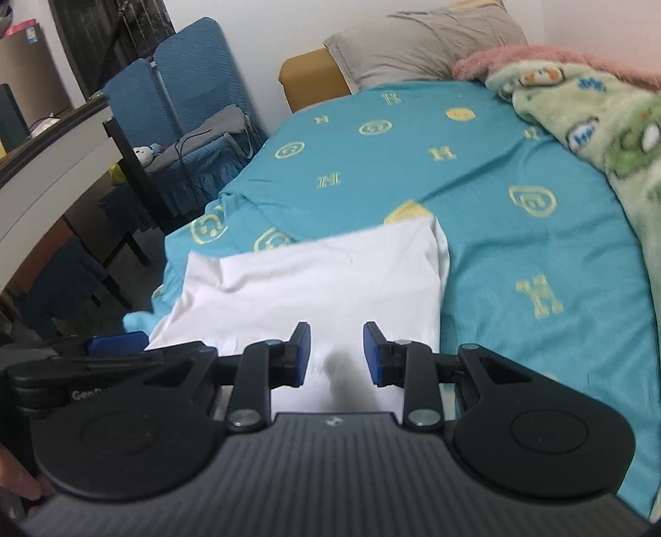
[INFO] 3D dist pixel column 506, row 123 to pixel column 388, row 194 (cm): 35
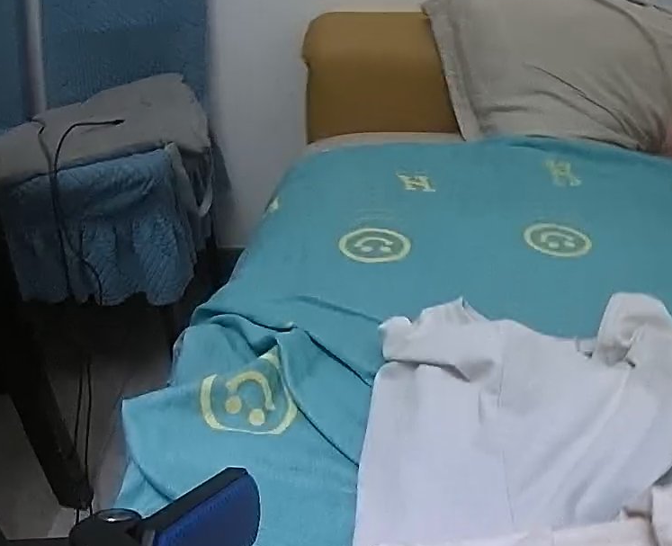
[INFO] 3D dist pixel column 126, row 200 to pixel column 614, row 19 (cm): 83
